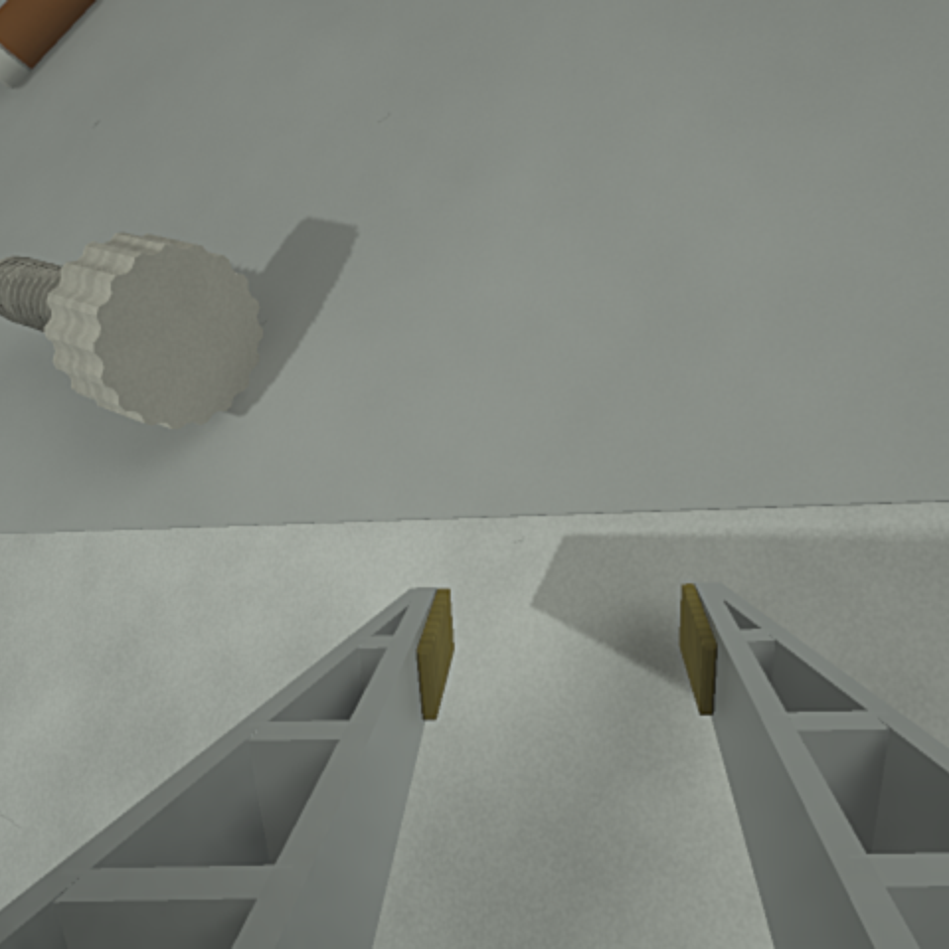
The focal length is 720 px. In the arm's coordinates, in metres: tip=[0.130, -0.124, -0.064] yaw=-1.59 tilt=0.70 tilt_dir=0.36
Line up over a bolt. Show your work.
Bolt: at (139, 325)
Where the gripper would land if it went straight down: (590, 625)
Gap right in the image: about -0.080 m
Gap up in the image: about 0.058 m
Image right, in the arm's axes = (cos(yaw), sin(yaw)) = (cos(-1.59), sin(-1.59)) = (-0.019, -1.000)
Image up, in the arm's axes = (-sin(yaw), cos(yaw)) = (1.000, -0.019)
Move = gap right * image right + gap up * image up = -0.080 * (-0.019, -1.000) + 0.058 * (1.000, -0.019) = (0.060, 0.079) m
Goal = tip + move = (0.130, -0.124) + (0.060, 0.079) = (0.190, -0.045) m
Length of the move = sqrt(0.060^2 + 0.079^2) = 0.099 m
Lined up before moving (within 0.02 m)? 0.099 >= 0.02, so no
